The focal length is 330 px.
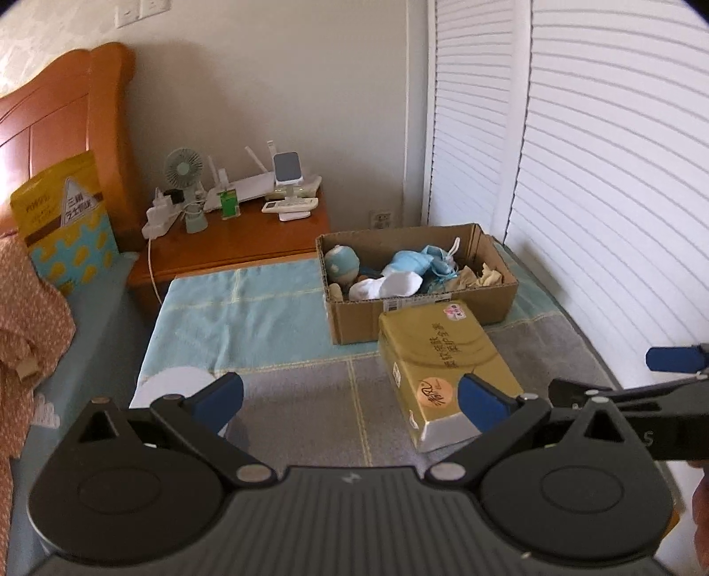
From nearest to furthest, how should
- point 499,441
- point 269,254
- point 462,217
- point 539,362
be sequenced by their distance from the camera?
point 499,441
point 539,362
point 269,254
point 462,217

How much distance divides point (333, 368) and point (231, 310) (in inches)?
6.79

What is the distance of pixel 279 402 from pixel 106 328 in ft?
1.57

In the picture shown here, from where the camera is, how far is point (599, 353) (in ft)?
1.12

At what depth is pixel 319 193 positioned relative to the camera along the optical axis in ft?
2.88

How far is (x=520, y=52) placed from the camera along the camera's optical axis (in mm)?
353

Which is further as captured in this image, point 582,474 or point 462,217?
point 462,217

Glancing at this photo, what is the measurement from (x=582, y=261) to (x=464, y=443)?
0.29 meters

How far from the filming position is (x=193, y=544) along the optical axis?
3.7cm

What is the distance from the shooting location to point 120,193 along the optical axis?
65.7cm

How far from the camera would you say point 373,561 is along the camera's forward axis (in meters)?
0.04

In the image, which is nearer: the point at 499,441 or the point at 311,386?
the point at 499,441

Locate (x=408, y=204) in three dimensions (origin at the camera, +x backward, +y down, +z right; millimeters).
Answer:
(-1056, -312, 191)

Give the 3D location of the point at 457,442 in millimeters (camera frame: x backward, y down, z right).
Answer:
(-270, 132, 98)

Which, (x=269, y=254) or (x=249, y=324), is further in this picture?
(x=269, y=254)

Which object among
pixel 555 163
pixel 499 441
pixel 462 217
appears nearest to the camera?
pixel 499 441

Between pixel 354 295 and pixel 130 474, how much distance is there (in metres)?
0.33

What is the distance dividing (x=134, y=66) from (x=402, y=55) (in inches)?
29.97

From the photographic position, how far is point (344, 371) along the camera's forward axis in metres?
0.35

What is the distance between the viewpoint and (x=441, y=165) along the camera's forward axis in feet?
2.79

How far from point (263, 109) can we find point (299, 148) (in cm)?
16.3

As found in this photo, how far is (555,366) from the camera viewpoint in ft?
1.04

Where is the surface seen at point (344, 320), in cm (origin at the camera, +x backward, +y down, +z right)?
(-34.5, 2.3, -0.7)
